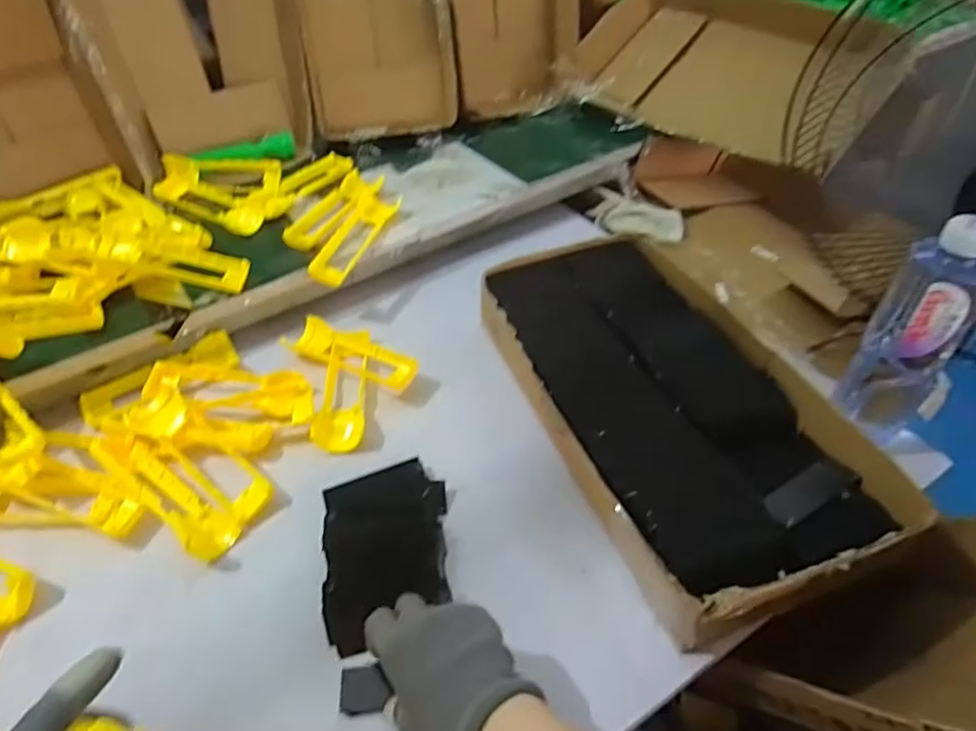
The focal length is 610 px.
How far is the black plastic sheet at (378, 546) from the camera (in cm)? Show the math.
Endpoints: (358, 478), (364, 652)
Actual size ≈ 14.6 cm
Size in pixels = √((364 − 358)² + (652 − 478)²) = 174 px
Depth = focal length × actual size ÷ size in pixels = 610 × 14.6 ÷ 174 = 51.2 cm
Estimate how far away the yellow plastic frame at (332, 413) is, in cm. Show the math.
Endpoints: (362, 359), (336, 454)
Actual size ≈ 10.5 cm
Size in pixels = √((362 − 336)² + (454 − 359)²) = 98 px
Depth = focal length × actual size ÷ size in pixels = 610 × 10.5 ÷ 98 = 65.4 cm
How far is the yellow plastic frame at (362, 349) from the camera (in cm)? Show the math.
Endpoints: (301, 333), (416, 377)
Actual size ≈ 13.8 cm
Size in pixels = √((416 − 301)² + (377 − 333)²) = 123 px
Depth = focal length × actual size ÷ size in pixels = 610 × 13.8 ÷ 123 = 68.4 cm
